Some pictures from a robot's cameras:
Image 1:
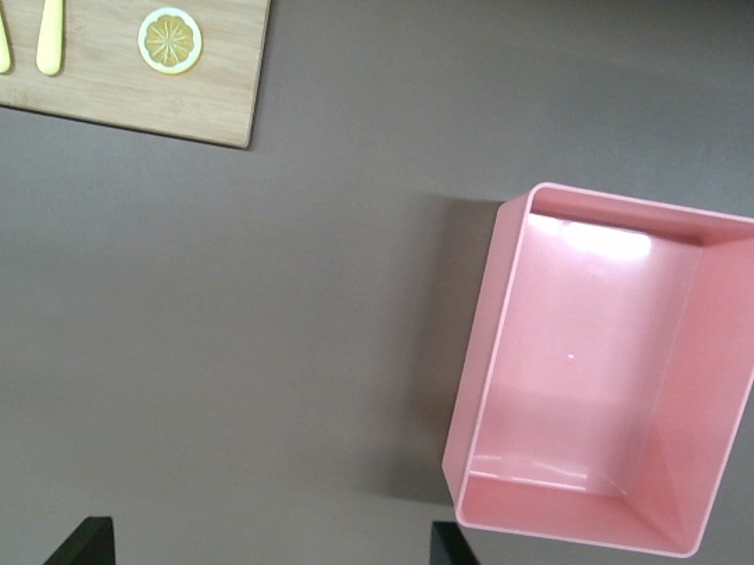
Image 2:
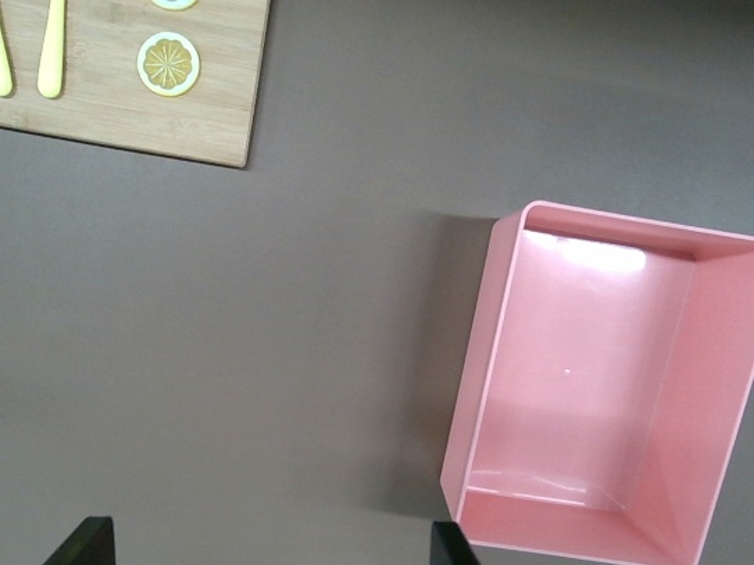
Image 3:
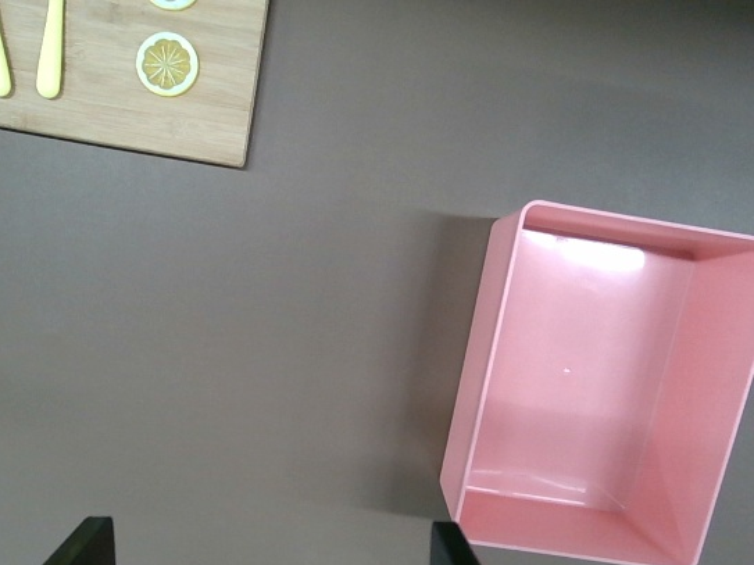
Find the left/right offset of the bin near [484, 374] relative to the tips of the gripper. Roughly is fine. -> About 17 cm right, I think.
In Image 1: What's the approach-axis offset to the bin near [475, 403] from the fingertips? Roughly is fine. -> 34 cm from the fingertips.
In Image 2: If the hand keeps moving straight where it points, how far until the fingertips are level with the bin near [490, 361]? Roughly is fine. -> About 32 cm.
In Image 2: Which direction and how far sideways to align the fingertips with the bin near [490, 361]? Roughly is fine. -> For the bin near [490, 361]: 17 cm right.
